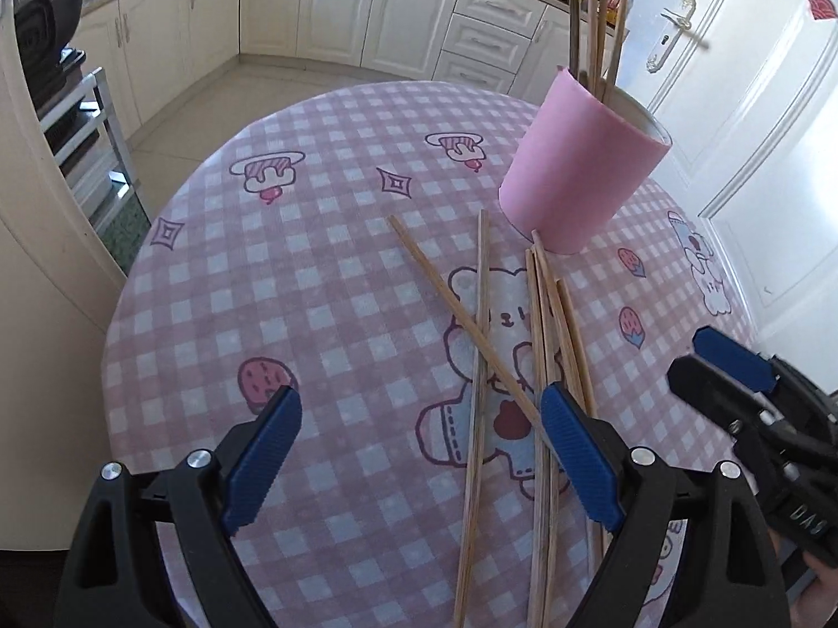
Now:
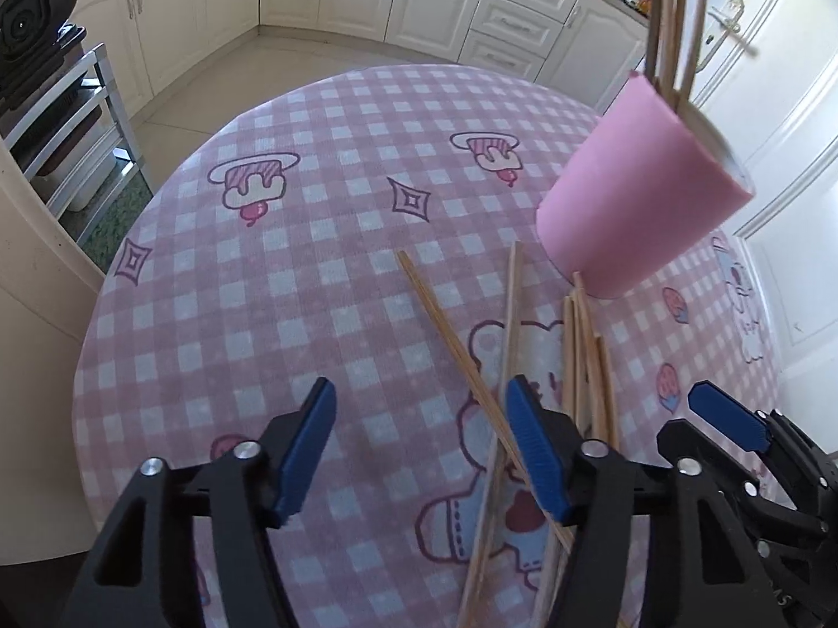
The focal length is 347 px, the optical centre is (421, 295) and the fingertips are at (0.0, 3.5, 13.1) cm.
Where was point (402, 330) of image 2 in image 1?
[395, 273]
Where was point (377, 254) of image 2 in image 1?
[372, 221]
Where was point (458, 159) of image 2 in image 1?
[433, 153]
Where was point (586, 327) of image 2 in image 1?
[546, 273]
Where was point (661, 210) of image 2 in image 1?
[591, 169]
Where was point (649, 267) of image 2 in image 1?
[593, 222]
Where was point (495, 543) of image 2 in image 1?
[487, 448]
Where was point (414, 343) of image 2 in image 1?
[405, 282]
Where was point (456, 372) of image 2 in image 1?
[440, 303]
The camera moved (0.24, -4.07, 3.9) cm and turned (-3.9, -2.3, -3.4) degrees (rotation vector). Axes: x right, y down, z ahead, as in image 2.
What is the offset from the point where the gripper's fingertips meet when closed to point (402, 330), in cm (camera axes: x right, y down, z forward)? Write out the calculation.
Same point in image 1: (395, 273)
Lens distortion: small
Corrected for the turn = (395, 273) rotated by (3.9, 2.3, 3.4) degrees = (411, 248)
Disparity in y = 248 − 330 = -82 px
Pixels from centre = 248 − 295 = -47 px
Depth = (focal length × move down − pixels from centre × move ahead) ÷ disparity = (347 × (-4.07) − (-47) × 3.9) ÷ (-82) = (-1412.29 − (-183.3)) ÷ (-82) = -1228.99 ÷ (-82) = 15.0 cm
Right of the camera = (x − centre x) × depth ÷ focal length = (402 − 421) × 15.0 ÷ 347 = -0.8 cm
Down from the camera = (y − centre y) × depth ÷ focal length = (330 − 295) × 15.0 ÷ 347 = 1.5 cm
From the fingertips = (right, down, depth) − fingertips = (-0.8, 1.5, 15.0) − (0.0, 3.5, 13.1) = (-0.8, -2.0, 1.9) cm
Would closing now pinch that exact spot? no
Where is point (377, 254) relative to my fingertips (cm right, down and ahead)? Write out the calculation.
Same point in image 1: (372, 221)
Lens distortion: small
Corrected for the turn = (372, 221) rotated by (3.9, 2.3, 3.4) degrees = (391, 194)
Disparity in y = 194 − 254 = -60 px
Pixels from centre = 194 − 295 = -101 px
Depth = (focal length × move down − pixels from centre × move ahead) ÷ disparity = (347 × (-4.07) − (-101) × 3.9) ÷ (-60) = (-1412.29 − (-393.9)) ÷ (-60) = -1018.39 ÷ (-60) = 17.0 cm
Right of the camera = (x − centre x) × depth ÷ focal length = (377 − 421) × 17.0 ÷ 347 = -2.2 cm
Down from the camera = (y − centre y) × depth ÷ focal length = (254 − 295) × 17.0 ÷ 347 = -2.0 cm
From the fingertips = (right, down, depth) − fingertips = (-2.2, -2.0, 17.0) − (0.0, 3.5, 13.1) = (-2.2, -5.5, 3.9) cm
Would closing now pinch that exact spot? no
